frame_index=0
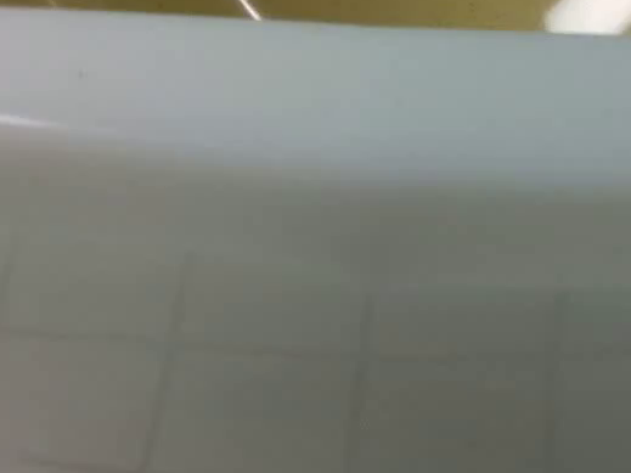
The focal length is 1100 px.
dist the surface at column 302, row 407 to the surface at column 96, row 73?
8.1 centimetres
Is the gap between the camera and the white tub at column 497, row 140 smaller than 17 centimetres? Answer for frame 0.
Yep
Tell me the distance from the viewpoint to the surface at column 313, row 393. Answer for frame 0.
19.2 centimetres
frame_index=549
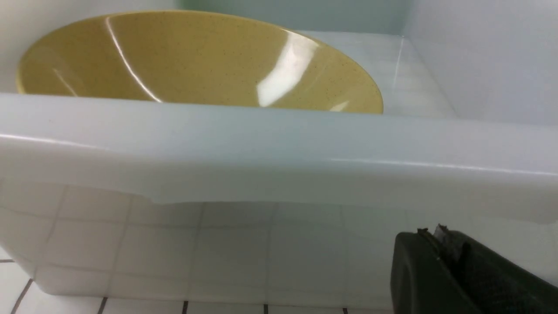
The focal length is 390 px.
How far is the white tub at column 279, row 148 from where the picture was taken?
11.8 centimetres
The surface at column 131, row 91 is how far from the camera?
30.7 centimetres
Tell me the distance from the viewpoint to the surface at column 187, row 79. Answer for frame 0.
13.4 centimetres
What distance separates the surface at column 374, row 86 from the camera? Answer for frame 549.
27.8 centimetres
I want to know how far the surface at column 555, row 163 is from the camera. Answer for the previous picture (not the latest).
11.7 centimetres
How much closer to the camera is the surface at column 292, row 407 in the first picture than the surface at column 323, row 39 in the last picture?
37.0 centimetres
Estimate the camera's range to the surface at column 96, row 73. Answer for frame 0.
13.7 centimetres
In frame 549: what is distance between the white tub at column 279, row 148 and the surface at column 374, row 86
18.0 centimetres
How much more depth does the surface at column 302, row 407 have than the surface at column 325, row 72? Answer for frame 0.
6.3 centimetres
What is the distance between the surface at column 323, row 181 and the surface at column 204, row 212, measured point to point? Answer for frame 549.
6.4 centimetres
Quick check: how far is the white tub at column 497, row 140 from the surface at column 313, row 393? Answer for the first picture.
8.3 centimetres
